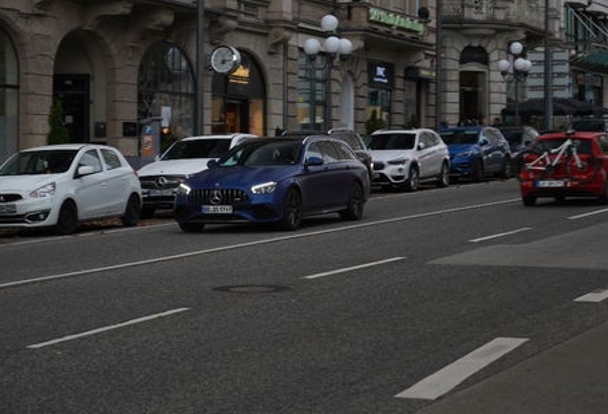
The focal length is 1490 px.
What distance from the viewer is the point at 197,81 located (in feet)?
120

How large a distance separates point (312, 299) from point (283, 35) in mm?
33793

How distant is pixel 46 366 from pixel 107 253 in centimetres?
927

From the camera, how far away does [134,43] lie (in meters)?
39.3

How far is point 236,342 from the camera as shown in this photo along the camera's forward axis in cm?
1114

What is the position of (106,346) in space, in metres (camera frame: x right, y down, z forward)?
(-1.45, 1.02, 10.95)

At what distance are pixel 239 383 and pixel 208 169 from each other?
1497 centimetres

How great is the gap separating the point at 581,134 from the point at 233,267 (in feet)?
48.2

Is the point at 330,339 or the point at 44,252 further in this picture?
the point at 44,252

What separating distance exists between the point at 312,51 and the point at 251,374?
33428 millimetres

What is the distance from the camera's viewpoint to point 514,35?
6975cm

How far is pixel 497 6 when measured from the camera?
2711 inches

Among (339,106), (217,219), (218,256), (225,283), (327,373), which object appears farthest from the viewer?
(339,106)

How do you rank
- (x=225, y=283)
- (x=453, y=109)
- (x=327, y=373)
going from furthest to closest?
(x=453, y=109)
(x=225, y=283)
(x=327, y=373)

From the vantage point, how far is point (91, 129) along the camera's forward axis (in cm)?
3925

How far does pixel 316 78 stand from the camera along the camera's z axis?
2021 inches

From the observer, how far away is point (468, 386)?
9352 mm

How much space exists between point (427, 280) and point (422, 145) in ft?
83.8

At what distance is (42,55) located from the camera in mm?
35757

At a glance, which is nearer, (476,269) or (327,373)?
(327,373)

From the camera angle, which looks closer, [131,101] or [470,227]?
[470,227]

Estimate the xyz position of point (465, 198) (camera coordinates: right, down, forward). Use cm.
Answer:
(366, -18, 3370)

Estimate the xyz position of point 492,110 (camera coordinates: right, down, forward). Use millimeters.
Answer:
(8876, -4549, 70102)
